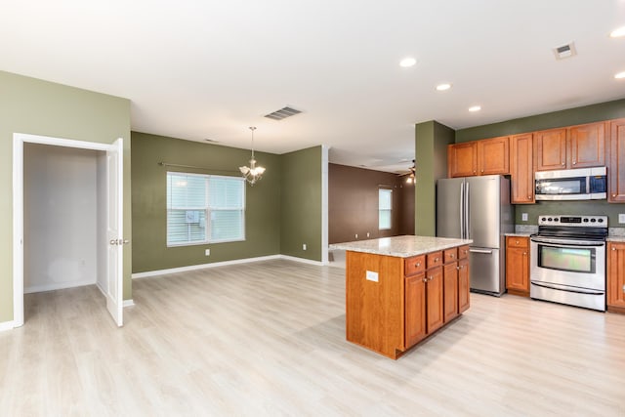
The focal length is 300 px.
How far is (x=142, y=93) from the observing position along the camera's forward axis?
12.5 feet

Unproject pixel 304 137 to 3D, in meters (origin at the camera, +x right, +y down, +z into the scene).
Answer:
(-0.17, -1.45, 6.13)

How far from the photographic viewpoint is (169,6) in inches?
86.6

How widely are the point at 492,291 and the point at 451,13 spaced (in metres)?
3.76

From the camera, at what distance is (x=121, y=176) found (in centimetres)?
328

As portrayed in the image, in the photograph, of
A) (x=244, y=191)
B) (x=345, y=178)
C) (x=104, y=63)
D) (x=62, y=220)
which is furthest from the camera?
(x=345, y=178)

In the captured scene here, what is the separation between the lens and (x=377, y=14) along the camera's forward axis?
2295 mm

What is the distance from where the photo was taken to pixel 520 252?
4.39 m

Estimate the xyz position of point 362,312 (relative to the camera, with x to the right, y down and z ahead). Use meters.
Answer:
(0.47, 0.96, 2.81)

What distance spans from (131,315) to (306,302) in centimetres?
215

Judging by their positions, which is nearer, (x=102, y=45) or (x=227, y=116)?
(x=102, y=45)

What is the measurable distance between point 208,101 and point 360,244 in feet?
9.30

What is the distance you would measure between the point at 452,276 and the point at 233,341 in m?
2.35

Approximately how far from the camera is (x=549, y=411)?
190 centimetres

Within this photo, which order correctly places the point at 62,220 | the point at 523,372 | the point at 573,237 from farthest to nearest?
the point at 62,220 → the point at 573,237 → the point at 523,372

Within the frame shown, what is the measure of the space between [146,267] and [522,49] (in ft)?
21.1

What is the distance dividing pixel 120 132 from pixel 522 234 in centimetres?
573

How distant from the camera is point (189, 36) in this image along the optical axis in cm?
257

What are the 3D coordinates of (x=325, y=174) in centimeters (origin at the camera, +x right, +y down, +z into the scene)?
(30, -79, 696)

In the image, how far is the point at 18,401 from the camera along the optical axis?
2.01 metres

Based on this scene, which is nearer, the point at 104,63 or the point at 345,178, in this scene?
the point at 104,63

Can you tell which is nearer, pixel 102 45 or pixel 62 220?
pixel 102 45

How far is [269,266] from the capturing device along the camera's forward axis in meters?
6.75
